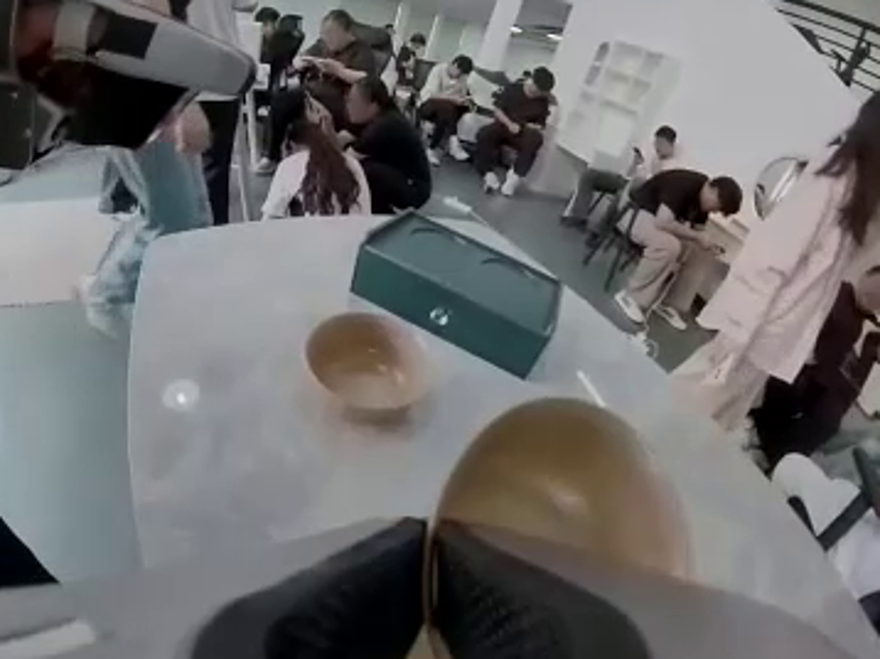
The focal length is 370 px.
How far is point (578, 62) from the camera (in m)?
3.706
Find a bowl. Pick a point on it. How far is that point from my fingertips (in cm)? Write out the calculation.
Where the fingertips would meet: at (406, 512), depth ≈ 10.7 cm
Bowl: at (367, 362), depth ≈ 38.2 cm
Ahead = object depth - fingertip depth = 38.2 - 10.7 = 27.5 cm
Right of the fingertips ≈ -5.8 cm
Down from the fingertips ≈ -2.7 cm
Total distance = √(ahead² + right² + down²) = √(27.5² + (-5.8)² + (-2.7)²) = 28.2 cm
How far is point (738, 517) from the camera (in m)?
0.384
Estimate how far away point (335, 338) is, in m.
0.361
